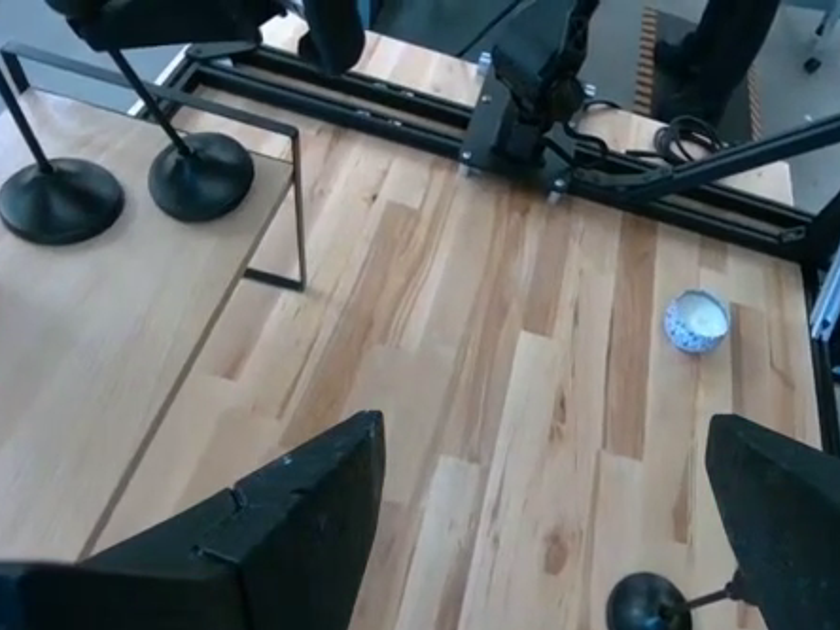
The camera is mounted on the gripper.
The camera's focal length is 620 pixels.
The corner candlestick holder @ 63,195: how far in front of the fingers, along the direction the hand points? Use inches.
11.3
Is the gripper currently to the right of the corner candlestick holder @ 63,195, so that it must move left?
Yes
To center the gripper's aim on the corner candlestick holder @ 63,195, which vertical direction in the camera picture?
up
